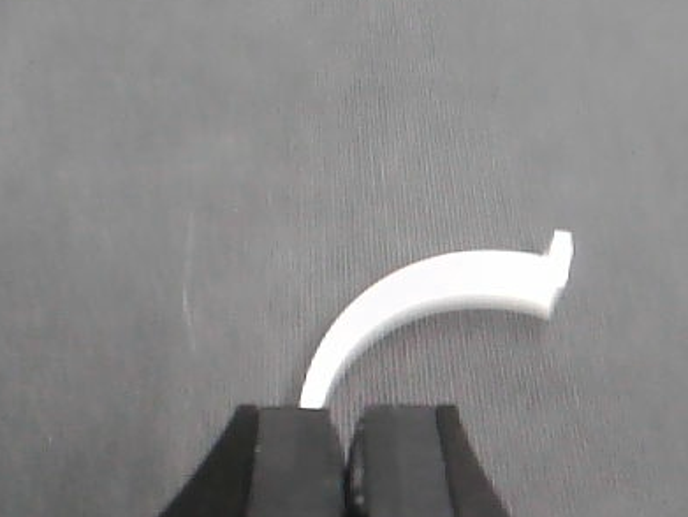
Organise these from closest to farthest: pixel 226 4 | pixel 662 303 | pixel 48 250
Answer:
pixel 48 250
pixel 662 303
pixel 226 4

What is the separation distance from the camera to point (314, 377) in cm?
33.9

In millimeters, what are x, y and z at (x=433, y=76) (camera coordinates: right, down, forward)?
(47, -95, 447)

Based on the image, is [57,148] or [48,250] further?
[57,148]

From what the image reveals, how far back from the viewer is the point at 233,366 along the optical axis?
347 mm

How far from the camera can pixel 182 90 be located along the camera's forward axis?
420 millimetres

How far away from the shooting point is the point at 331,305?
1.206ft

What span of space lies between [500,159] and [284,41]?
0.13 m

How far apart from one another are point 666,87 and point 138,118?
0.907 ft

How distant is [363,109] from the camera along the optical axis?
42.9 cm

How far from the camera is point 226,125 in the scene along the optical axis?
412mm

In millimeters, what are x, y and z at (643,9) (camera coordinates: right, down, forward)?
(172, -143, 498)

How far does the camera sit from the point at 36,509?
310 mm

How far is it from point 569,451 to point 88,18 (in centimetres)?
31.0

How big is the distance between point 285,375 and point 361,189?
3.96 inches

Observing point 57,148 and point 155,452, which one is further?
point 57,148

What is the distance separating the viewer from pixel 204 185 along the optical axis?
1.284 feet

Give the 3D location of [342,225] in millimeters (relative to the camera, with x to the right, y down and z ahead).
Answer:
(-1, -15, 390)

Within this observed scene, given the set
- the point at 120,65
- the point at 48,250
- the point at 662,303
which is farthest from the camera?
the point at 120,65

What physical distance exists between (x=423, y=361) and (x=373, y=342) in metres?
0.02

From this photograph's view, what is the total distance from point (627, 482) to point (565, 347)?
0.06 metres

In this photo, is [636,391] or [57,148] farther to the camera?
[57,148]

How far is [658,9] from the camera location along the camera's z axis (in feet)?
1.64
